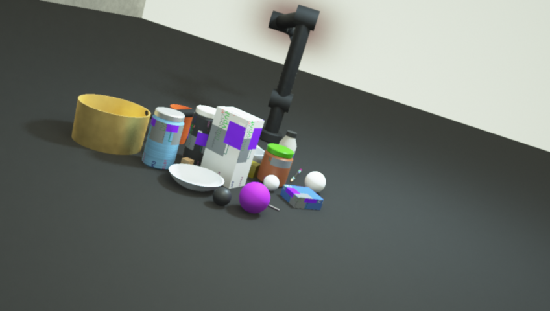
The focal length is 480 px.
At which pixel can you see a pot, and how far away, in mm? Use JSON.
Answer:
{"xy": [111, 126], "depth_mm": 1086}

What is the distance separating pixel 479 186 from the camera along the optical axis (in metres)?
2.097

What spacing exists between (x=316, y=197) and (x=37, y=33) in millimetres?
1958

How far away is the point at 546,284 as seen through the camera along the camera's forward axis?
1159 mm

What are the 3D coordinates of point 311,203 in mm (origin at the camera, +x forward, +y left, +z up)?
(1151, -88, -115)

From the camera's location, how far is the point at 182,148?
1.318 m

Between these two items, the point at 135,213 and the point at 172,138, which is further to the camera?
the point at 172,138

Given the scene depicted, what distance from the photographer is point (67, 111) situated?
1323 millimetres

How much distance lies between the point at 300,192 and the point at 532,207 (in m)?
1.324

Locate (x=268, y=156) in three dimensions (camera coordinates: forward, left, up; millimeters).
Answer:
(1217, 17, -2)

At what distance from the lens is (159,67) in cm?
255.5

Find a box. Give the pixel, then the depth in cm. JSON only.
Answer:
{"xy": [231, 145], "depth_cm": 110.8}

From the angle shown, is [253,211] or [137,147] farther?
[137,147]

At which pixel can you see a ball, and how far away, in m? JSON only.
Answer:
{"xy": [222, 196], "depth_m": 0.988}

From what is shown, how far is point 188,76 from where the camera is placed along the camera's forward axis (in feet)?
8.472

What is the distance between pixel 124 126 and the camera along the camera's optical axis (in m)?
1.098

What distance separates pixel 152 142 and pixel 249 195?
0.881 feet

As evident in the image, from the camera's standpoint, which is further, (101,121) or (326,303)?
(101,121)

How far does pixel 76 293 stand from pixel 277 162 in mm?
678

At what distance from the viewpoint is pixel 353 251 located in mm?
996
